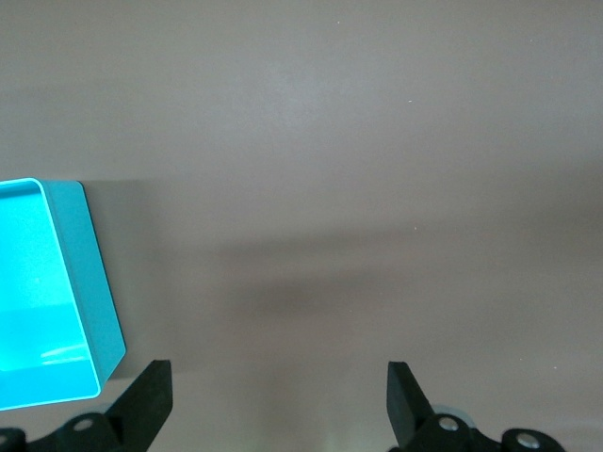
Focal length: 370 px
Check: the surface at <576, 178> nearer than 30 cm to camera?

no

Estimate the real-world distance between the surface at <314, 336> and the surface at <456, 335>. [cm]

Straight line: 24.4 cm.

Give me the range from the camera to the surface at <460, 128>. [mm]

Somewhere near 550 mm.

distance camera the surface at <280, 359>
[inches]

I'd estimate 24.8 in.

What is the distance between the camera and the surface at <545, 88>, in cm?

Somewhere near 53.8 cm.

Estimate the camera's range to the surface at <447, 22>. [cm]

The depth is 51.9 cm.

